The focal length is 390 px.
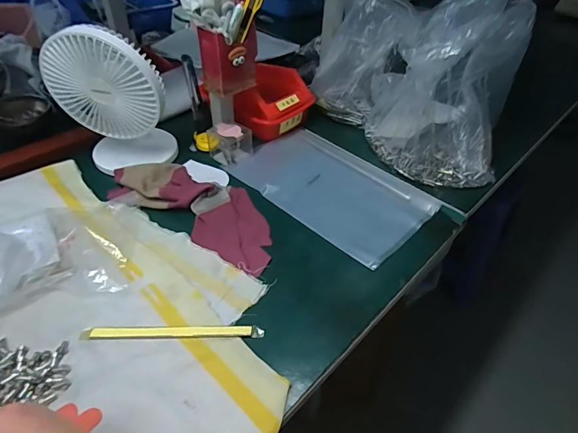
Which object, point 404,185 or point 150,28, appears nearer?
point 404,185

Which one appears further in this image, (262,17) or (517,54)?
(262,17)

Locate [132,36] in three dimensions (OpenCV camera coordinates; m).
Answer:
(-0.335, -0.389, 0.870)

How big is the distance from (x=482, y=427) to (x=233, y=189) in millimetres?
897

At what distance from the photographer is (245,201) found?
615 mm

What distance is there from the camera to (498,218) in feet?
3.947

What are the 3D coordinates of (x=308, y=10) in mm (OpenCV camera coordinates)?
(67, -686, 1288)

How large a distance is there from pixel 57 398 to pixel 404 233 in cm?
46.0

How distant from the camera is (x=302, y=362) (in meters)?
0.430

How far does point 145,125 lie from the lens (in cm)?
61.8

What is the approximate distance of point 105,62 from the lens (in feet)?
1.780

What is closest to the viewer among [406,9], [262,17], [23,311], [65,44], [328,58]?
[23,311]

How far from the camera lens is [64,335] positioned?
45.2cm

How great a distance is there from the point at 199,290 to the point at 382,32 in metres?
0.581

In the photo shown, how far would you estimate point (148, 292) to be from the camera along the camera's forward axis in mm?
495

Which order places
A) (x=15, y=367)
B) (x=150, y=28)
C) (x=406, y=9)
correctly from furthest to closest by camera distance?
1. (x=150, y=28)
2. (x=406, y=9)
3. (x=15, y=367)

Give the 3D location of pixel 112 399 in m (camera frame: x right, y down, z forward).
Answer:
(-0.174, 0.182, 0.401)

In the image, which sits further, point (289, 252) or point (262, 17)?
point (262, 17)

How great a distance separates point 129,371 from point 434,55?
521 mm

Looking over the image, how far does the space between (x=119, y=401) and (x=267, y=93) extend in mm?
567

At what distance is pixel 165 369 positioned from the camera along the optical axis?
1.389 feet

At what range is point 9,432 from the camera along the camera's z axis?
27.8 centimetres

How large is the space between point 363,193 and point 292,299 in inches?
9.53
